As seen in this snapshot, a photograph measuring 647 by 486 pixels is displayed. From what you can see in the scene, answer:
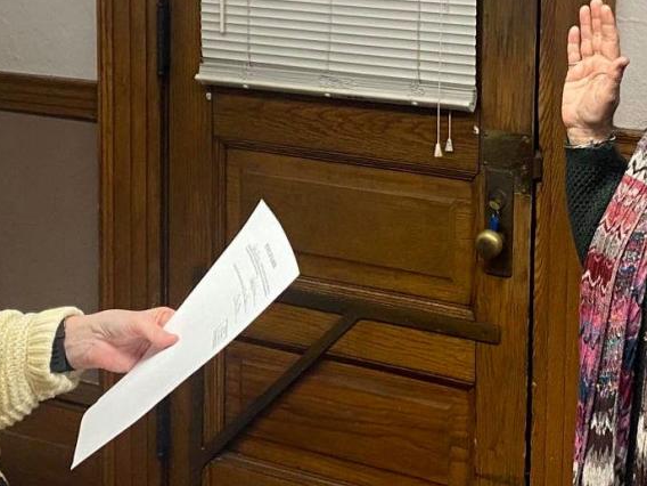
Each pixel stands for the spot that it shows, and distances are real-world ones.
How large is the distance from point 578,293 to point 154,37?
1057 millimetres

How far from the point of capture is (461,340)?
3.04m

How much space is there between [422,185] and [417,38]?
29cm

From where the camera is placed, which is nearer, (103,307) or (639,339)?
(639,339)

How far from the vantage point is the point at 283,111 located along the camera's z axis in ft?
10.4

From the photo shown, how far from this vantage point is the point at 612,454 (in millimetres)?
1818

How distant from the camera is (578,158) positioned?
1.99 meters

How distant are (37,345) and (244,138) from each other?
1.46m

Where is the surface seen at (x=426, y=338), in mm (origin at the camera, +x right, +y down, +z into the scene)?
(205, 189, 3082)

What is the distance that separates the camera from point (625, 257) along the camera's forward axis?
1.81 m

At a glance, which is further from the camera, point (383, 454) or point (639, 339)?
point (383, 454)

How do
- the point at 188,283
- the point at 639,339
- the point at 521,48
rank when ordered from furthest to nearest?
the point at 188,283 > the point at 521,48 > the point at 639,339

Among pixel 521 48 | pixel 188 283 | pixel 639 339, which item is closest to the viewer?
pixel 639 339

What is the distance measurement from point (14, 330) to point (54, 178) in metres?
1.70

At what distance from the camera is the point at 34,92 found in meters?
3.46

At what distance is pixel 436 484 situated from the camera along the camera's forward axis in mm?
3132

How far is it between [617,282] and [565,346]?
1100 mm

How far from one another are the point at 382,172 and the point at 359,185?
0.19 feet

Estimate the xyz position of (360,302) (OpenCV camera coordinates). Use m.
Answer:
(0.08, 0.12, 3.15)

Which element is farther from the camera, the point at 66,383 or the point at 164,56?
the point at 164,56

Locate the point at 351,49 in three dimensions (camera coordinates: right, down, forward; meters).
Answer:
(0.05, -0.38, 3.02)

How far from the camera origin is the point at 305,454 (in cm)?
330

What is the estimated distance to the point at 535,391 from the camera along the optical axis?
2959mm
